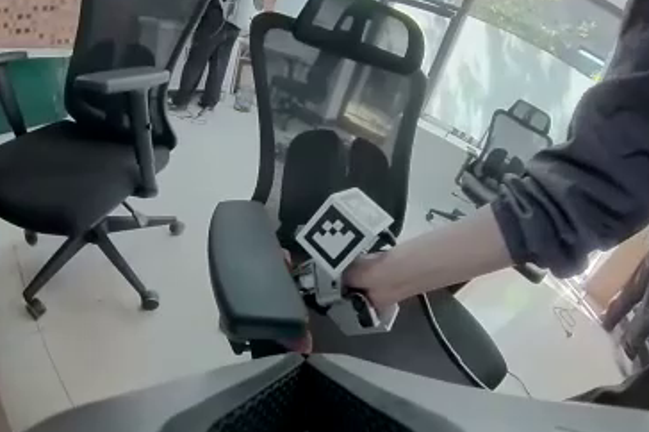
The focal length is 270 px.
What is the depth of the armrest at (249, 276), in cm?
26.6
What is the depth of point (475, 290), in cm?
148.5
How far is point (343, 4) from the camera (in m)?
0.53
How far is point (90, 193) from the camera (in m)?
0.54
